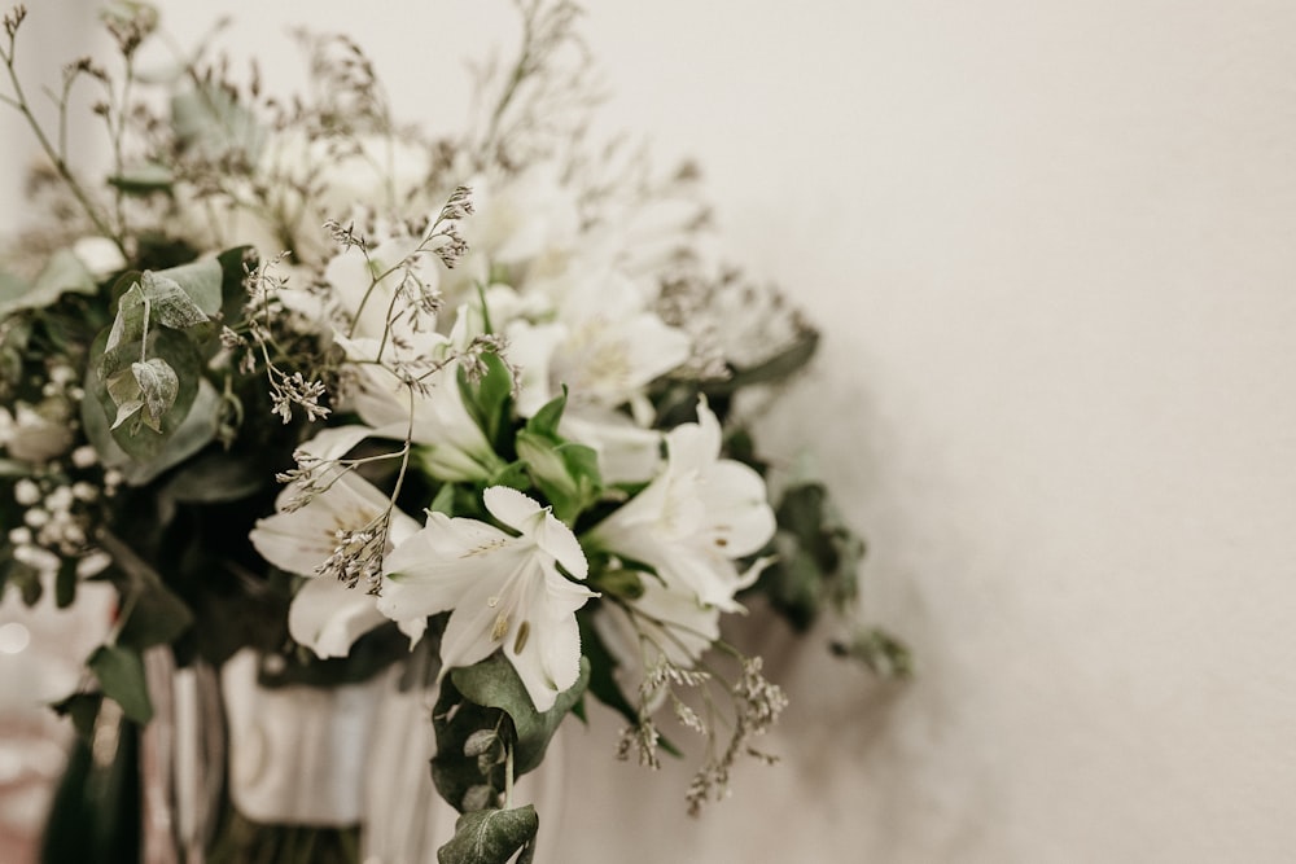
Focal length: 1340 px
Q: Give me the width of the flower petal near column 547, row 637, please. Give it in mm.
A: About 19 mm
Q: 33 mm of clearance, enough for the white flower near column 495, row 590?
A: No
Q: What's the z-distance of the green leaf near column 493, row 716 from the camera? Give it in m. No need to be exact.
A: About 0.37 m
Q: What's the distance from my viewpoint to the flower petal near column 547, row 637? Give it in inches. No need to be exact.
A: About 14 in
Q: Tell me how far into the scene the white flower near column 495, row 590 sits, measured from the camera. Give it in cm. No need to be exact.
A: About 37 cm
